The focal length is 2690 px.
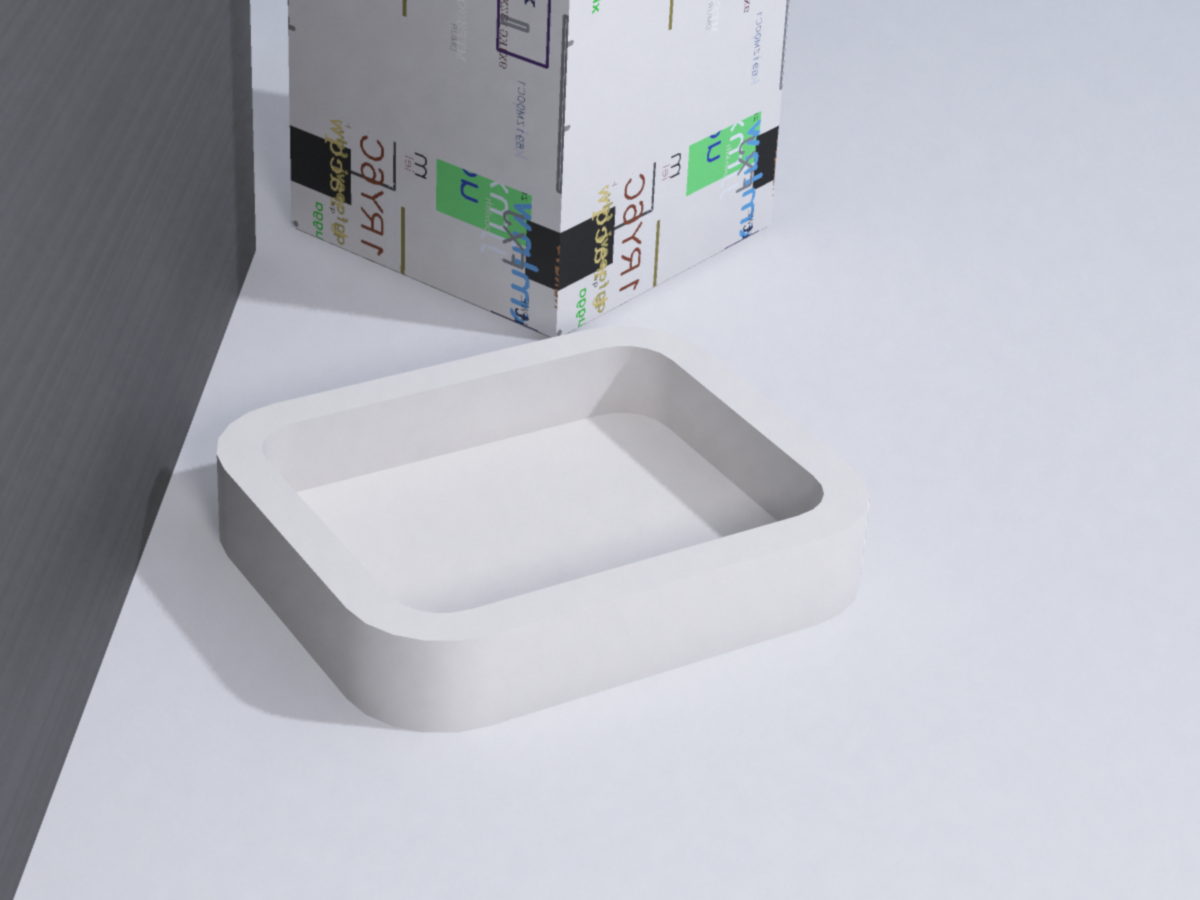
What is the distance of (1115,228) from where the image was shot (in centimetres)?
56.2

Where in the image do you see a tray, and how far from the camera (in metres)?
(535, 514), 0.449 metres

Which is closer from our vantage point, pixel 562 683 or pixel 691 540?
pixel 562 683

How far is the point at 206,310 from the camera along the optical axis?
1.588 feet

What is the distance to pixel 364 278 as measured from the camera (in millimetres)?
528

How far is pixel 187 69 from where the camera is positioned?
45.1 cm

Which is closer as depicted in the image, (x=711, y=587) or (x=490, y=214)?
(x=711, y=587)

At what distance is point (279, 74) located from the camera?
2.013 ft

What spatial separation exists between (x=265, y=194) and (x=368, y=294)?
0.050m

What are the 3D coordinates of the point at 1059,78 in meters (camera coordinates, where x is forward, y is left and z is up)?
(0.632, -0.108, 0.087)

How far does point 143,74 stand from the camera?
1.361 ft

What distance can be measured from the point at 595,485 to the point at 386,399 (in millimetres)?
38

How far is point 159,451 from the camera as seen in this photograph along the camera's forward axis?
1.470 feet

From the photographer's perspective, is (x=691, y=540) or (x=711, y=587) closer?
(x=711, y=587)

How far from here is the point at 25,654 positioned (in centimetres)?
36.2

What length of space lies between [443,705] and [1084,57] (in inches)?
12.27

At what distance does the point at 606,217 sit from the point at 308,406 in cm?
8.4

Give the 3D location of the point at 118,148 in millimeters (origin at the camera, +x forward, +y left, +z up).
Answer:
(400, 72, 45)
